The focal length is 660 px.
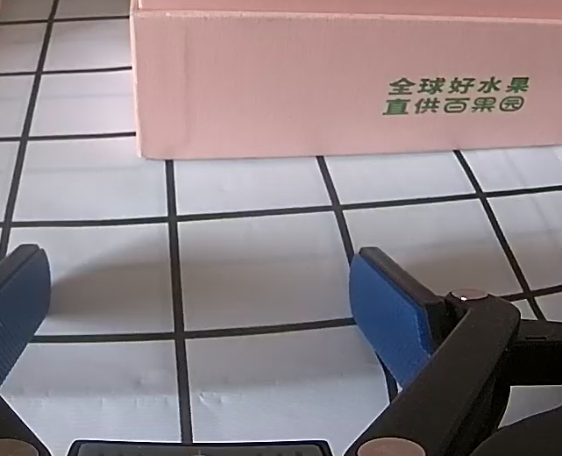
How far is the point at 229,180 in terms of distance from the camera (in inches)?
7.91

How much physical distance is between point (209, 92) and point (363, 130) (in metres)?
0.051

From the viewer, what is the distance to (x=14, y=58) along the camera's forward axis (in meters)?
0.236

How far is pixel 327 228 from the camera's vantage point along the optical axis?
7.52 inches

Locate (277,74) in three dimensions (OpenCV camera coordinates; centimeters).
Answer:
(-0.1, -4.4, 18.7)

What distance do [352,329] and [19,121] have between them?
0.132 metres

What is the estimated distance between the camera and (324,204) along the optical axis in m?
0.197

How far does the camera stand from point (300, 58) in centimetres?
18.4

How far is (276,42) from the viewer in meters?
0.179

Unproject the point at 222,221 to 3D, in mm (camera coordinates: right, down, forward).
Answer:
(-17, -2, 189)

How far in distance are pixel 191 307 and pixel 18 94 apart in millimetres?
113

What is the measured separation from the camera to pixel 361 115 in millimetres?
202

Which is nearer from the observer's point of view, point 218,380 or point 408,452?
point 408,452

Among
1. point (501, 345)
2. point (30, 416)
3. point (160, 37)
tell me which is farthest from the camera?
point (160, 37)

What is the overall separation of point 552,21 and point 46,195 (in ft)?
0.547

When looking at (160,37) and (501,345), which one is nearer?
(501,345)

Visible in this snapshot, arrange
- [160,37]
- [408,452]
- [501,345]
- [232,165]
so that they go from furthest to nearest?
[232,165], [160,37], [501,345], [408,452]

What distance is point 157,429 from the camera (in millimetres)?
143

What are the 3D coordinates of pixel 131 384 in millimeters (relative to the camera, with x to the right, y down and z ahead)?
(-34, 38, 150)

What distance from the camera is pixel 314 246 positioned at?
186mm

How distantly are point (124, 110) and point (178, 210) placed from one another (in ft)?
0.168

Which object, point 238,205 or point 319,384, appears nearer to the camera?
point 319,384

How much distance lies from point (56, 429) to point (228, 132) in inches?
4.05
